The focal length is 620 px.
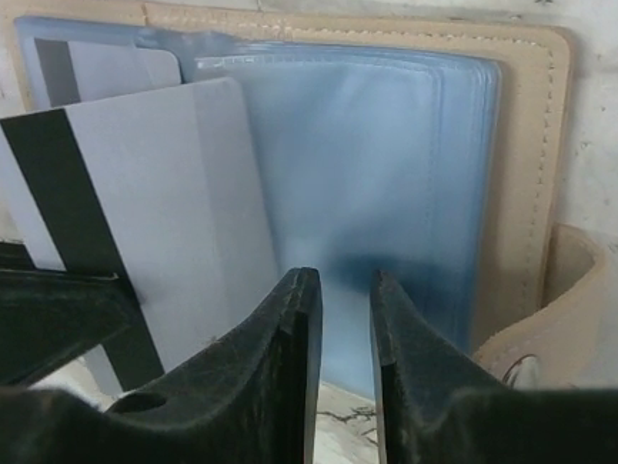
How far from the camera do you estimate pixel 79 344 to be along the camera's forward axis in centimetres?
15.5

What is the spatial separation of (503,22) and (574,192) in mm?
37

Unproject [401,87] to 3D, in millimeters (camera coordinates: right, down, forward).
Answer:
(20, -31, 129)

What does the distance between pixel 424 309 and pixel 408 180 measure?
3.2 centimetres

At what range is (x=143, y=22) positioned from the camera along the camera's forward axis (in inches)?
6.42

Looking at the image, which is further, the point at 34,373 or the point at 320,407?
the point at 320,407

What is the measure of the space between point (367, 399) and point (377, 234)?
0.057 metres

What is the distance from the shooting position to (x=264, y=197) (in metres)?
0.159

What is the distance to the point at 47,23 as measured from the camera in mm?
181

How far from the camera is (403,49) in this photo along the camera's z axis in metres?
0.128

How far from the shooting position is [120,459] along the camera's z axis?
4.4 cm

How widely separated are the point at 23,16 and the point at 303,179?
104 millimetres

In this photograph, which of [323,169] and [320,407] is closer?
[323,169]

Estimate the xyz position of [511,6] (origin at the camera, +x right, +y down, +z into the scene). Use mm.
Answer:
(39, -44, 114)

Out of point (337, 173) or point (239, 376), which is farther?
point (337, 173)

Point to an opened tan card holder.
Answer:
(550, 116)

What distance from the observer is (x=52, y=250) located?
0.484ft

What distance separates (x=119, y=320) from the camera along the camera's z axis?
156mm
